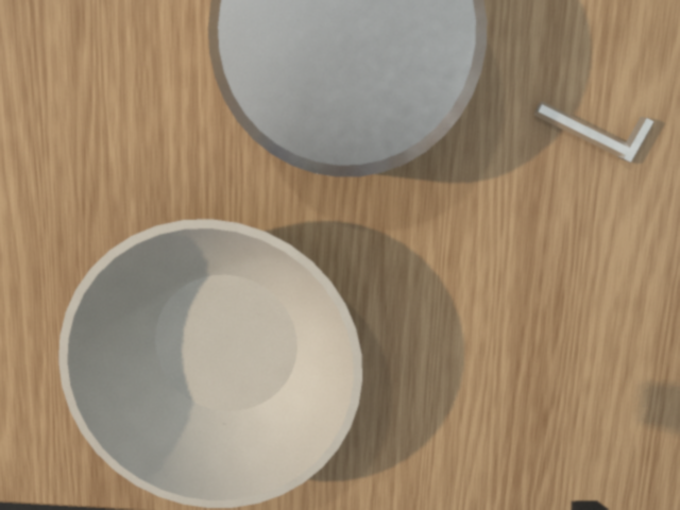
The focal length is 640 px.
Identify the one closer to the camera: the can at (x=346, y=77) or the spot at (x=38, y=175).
the can at (x=346, y=77)
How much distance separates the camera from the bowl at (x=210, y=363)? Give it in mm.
246 millimetres
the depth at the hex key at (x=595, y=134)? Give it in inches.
8.8 inches
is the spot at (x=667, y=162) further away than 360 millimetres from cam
no
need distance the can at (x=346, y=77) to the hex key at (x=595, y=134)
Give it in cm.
9.3 centimetres
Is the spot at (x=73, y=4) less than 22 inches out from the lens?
yes
